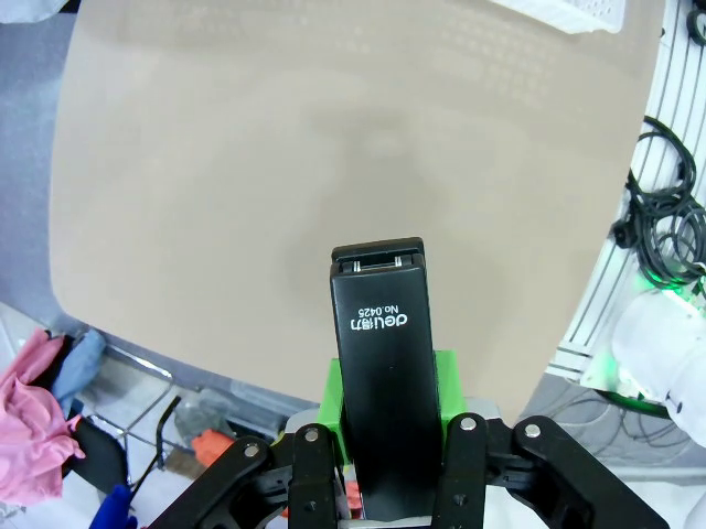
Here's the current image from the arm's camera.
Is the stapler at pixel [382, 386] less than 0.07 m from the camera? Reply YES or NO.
NO
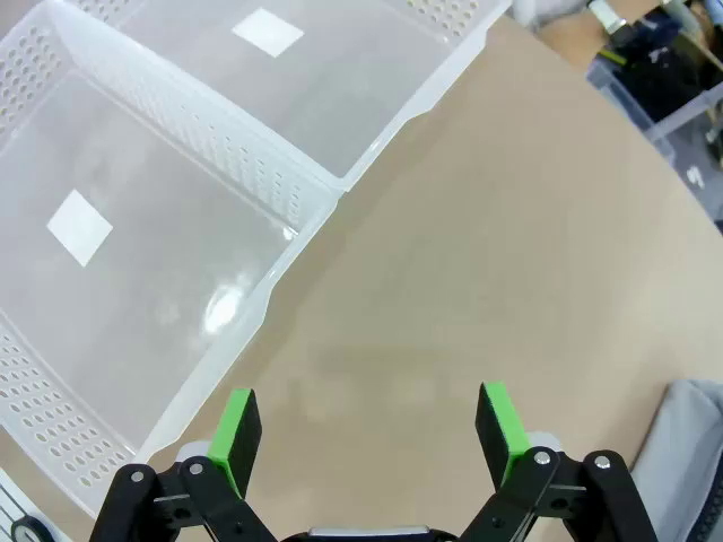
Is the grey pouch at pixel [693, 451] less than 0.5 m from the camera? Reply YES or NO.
YES
